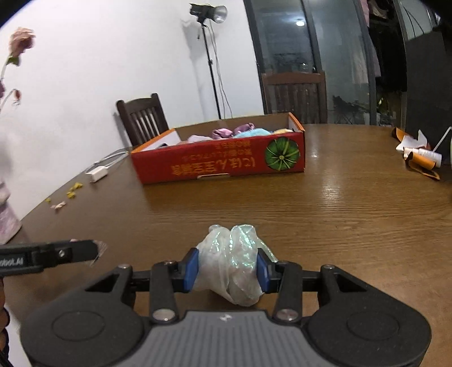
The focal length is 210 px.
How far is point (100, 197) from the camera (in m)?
0.41
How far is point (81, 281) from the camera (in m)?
0.20
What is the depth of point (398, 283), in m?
0.13
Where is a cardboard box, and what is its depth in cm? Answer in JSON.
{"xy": [272, 153], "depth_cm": 32.7}
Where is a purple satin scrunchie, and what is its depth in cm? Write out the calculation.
Location: (223, 133)
Opposite edges: (211, 135), (232, 132)
Span in pixels = √((232 − 211)² + (135 − 132)²) = 21 px
True span ≈ 5.2 cm
Distance = focal length × true span ÷ span in pixels = 210 × 5.2 ÷ 21 = 52.0 cm
